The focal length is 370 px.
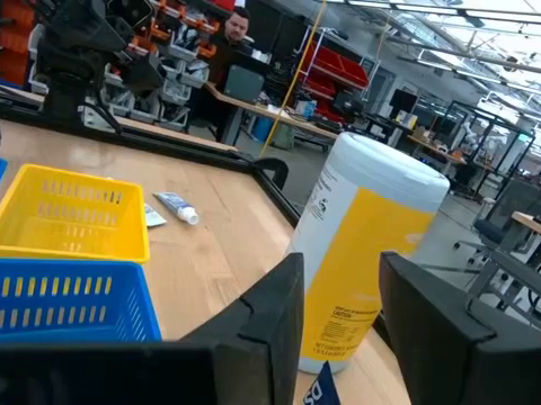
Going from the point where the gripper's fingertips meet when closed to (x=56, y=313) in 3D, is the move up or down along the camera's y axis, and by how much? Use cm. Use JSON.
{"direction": "down", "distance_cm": 6.4}

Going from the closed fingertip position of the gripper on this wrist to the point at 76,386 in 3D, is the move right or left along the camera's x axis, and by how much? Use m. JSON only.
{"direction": "left", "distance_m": 0.040}

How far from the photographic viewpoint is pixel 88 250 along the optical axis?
0.389 m

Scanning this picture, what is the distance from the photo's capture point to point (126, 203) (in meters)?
0.430

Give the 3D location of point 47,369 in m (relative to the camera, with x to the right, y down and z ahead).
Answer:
(-0.021, 0.016, 0.037)

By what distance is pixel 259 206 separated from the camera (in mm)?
669

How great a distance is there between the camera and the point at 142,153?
693mm

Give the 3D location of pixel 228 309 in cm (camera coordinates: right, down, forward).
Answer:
(-0.8, 2.1, 7.0)

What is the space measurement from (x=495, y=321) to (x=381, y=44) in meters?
5.273

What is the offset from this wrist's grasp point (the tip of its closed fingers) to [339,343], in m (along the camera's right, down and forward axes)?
(0.042, 0.109, 0.217)

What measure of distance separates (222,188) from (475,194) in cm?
488.4

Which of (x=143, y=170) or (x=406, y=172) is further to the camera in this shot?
(x=143, y=170)

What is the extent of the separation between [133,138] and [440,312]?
701mm

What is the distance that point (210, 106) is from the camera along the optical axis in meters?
2.740

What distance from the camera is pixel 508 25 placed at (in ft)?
13.675

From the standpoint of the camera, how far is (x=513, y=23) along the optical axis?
4156mm

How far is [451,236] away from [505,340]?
15.038 feet

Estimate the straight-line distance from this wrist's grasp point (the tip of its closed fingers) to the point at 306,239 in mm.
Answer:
211

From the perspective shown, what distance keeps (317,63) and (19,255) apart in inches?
172.27

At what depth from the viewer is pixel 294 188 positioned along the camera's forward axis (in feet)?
11.898

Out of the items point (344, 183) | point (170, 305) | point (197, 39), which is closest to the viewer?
point (344, 183)

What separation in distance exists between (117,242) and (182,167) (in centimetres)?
31.2

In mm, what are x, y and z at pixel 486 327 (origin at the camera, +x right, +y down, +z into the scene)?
(37, 21, 58)

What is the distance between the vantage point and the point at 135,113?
216.6cm

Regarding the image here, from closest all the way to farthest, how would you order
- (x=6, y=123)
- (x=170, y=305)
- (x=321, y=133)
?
(x=170, y=305) < (x=6, y=123) < (x=321, y=133)
